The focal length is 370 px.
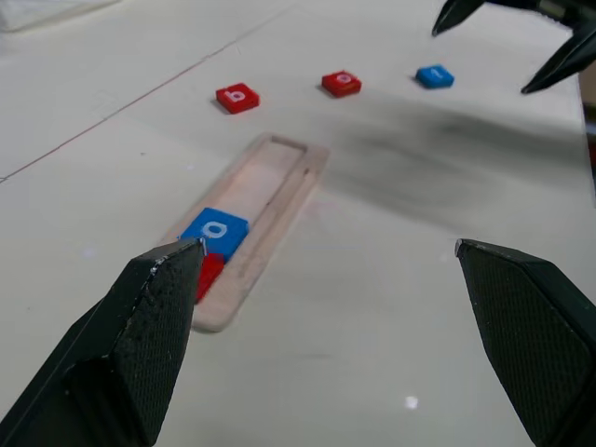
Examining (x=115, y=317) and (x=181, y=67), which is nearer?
(x=115, y=317)

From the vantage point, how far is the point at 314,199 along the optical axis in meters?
0.265

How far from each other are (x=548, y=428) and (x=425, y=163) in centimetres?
26.2

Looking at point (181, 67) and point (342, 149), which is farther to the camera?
point (181, 67)

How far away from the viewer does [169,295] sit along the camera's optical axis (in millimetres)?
77

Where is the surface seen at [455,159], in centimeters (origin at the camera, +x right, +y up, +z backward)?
(13.1, 5.5, -31.3)

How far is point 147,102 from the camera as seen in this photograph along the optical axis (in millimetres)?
340

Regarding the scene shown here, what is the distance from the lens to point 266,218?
0.813 feet

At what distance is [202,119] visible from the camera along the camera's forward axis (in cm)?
32.7

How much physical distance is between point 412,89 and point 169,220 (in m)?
0.302

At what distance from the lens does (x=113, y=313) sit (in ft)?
0.205

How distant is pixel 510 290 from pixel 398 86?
0.375 metres

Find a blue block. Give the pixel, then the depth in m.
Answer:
(435, 75), 0.410 m

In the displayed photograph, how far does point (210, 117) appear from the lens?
330 mm

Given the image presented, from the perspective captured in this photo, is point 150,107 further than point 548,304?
Yes

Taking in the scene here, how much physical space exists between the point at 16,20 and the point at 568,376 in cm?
59.2

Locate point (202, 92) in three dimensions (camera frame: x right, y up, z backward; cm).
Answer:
(-9.9, 13.0, -36.0)

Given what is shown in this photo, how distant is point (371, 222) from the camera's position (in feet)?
0.828
